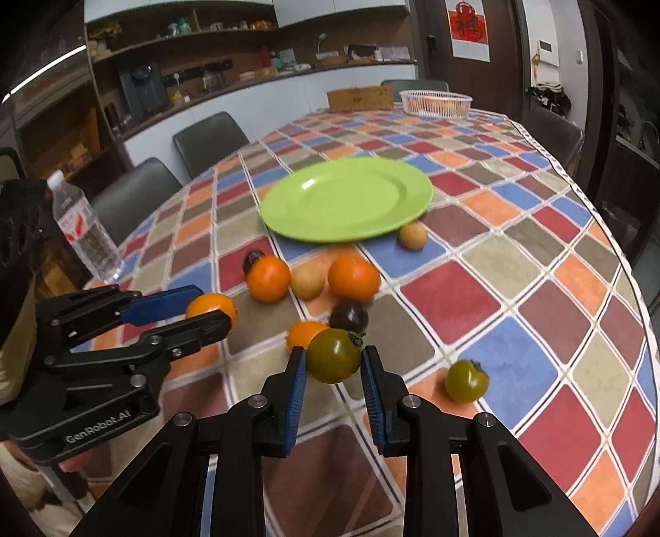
**Question:** The surface at [342, 194] or the surface at [315, 488]: which one is nearer the camera? Reply in plain English.
**Answer:** The surface at [315, 488] is in front.

**Question:** depth of the surface at [200, 210] relative to the green-brown tomato at [334, 355], how much more
Reply in plain English.
**Answer:** About 11.5 inches.

**Question:** distance from camera to the surface at [510, 282]? Reply in plain English.
**Answer:** Somewhere near 7.5 inches.

**Question:** Need to know the nearer one: the surface at [356, 202] or the surface at [445, 285]. Reply in plain English.
**Answer:** The nearer one is the surface at [445, 285].

**Question:** What is the distance between the surface at [342, 194] and the green-brown tomato at [334, 355], measured point to point? Reply in plain English.
**Answer:** Somewhere around 10.4 inches.

**Question:** Looking at this photo, what's the depth of the surface at [192, 90]? Reply in plain English.
**Answer:** Looks like 43.9 inches.

**Question:** Distance from the surface at [315, 488] to the surface at [356, 202]? Reply in plain English.
**Answer:** Estimated: 11.7 inches.

**Question:** Could you tell me how far apart the surface at [445, 285] and the surface at [192, 90] really are? Reply in plain English.
**Answer:** 74.3 inches or so.

